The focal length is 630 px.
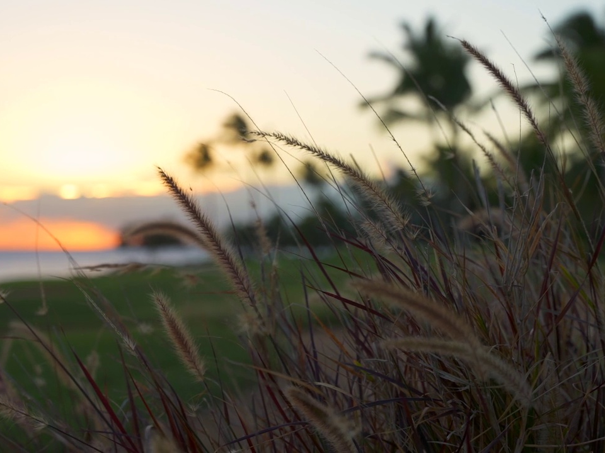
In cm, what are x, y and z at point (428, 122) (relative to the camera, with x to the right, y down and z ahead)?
(645, -535, 3232)

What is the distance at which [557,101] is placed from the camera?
24208 millimetres

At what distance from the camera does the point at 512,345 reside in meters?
1.30

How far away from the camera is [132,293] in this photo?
15.8 meters

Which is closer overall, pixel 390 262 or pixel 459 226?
pixel 390 262

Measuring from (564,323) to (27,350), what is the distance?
177 centimetres

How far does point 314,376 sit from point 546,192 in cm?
310

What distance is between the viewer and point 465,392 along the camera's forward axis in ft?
4.33

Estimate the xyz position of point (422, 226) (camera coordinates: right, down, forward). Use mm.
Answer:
(303, 1, 1592)

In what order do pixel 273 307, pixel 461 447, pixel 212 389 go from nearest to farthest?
pixel 461 447 < pixel 273 307 < pixel 212 389

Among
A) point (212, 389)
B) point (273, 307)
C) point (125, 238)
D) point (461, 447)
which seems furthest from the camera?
point (212, 389)

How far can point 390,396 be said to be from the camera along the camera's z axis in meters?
1.44

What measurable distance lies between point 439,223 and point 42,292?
1.09 metres

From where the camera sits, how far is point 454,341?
3.02 ft

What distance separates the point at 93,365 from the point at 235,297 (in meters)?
0.50

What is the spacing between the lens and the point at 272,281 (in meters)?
1.62

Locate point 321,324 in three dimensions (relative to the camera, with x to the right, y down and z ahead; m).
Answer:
(0.04, 0.24, 1.51)

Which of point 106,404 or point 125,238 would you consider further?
point 125,238

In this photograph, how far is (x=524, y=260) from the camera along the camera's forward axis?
145cm

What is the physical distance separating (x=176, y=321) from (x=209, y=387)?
0.20m

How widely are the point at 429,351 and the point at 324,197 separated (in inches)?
39.3

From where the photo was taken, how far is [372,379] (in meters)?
1.50
